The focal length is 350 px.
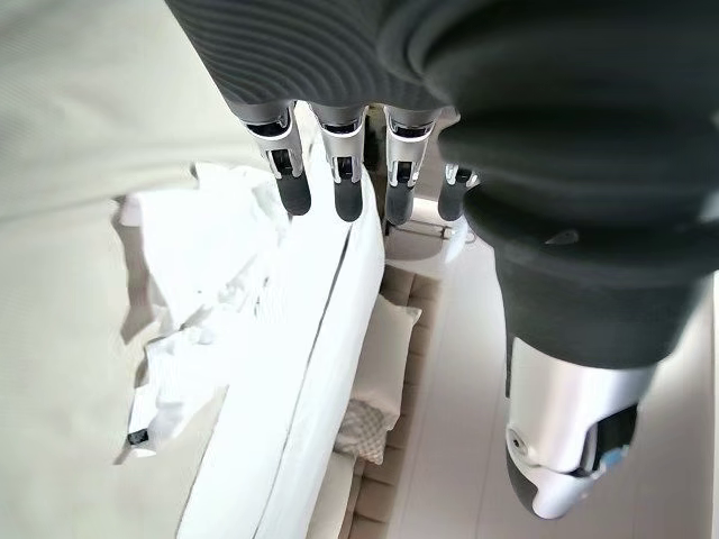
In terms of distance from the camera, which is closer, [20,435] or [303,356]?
[20,435]

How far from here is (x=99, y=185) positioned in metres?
0.364

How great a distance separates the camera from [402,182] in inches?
6.52

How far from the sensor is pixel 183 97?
42.7cm

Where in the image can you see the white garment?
(203, 303)

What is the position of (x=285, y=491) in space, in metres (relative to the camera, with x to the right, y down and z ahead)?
(-0.252, 0.607, 1.062)

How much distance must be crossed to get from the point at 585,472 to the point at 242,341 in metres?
0.654

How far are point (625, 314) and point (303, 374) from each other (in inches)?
41.32

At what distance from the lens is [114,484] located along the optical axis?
44.6cm

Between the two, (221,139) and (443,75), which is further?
(221,139)

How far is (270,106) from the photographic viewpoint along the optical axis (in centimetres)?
10.2

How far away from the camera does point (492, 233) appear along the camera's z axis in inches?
2.43

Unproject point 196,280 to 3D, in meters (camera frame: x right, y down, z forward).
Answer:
(-0.249, -0.014, 0.504)

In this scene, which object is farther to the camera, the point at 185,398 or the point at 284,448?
the point at 284,448

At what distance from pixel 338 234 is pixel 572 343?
1020 mm

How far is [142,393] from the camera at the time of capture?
457mm

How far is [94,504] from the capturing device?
16.74 inches

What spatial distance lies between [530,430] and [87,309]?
0.444 meters
